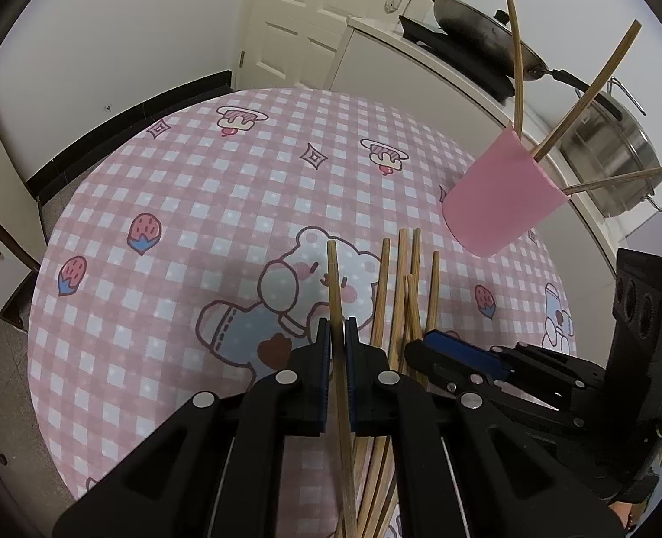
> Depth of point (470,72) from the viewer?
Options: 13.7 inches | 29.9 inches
13.7 inches
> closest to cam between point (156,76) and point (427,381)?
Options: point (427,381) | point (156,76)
point (427,381)
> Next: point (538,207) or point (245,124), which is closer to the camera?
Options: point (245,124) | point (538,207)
point (538,207)
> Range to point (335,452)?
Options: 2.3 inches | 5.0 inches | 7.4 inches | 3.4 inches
5.0 inches
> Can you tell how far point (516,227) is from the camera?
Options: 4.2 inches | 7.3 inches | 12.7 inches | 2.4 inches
7.3 inches
